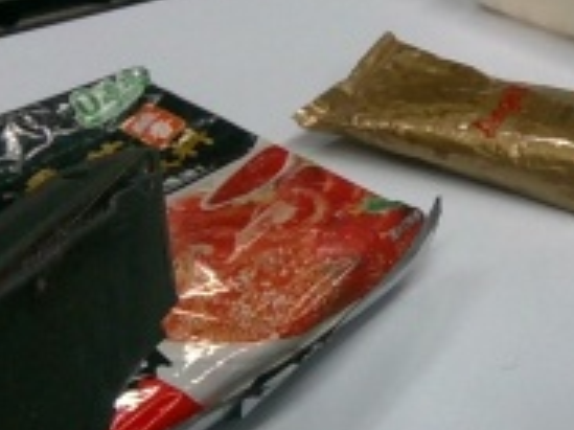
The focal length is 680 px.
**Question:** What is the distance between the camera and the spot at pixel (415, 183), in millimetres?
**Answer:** approximately 308 millimetres

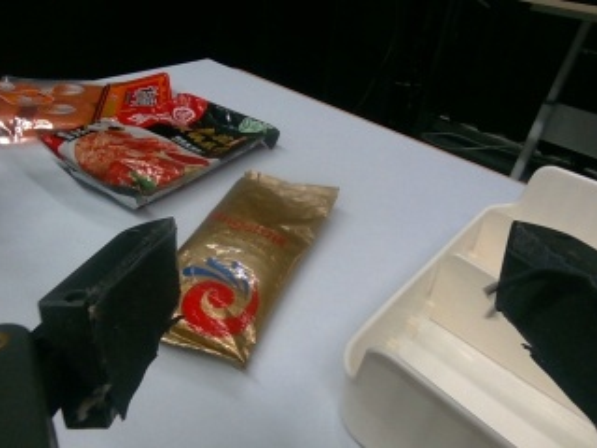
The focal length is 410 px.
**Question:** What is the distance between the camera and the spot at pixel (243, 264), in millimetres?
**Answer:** approximately 283 millimetres

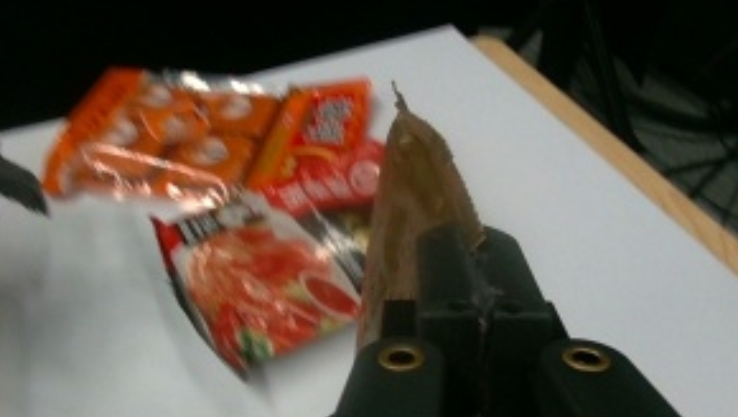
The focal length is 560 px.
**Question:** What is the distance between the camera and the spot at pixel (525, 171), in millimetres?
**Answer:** approximately 483 millimetres

